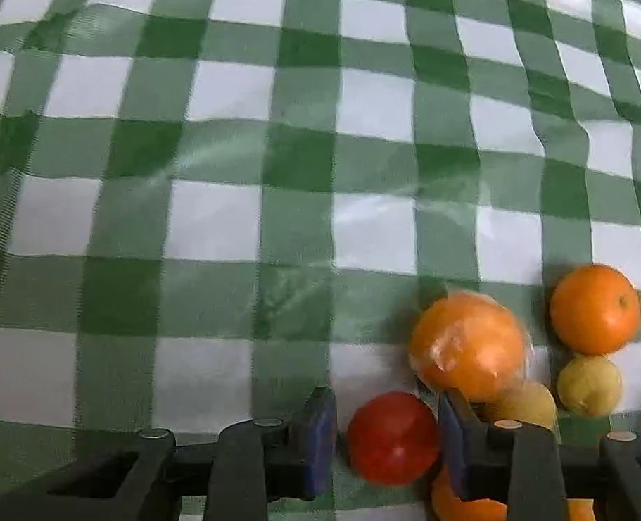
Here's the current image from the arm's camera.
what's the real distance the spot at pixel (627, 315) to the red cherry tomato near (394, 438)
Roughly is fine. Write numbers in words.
Eleven centimetres
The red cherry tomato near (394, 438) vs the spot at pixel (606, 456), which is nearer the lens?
The spot at pixel (606, 456)
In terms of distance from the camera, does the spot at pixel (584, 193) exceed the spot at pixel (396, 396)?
Yes
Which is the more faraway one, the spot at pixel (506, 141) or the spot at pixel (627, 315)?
The spot at pixel (506, 141)
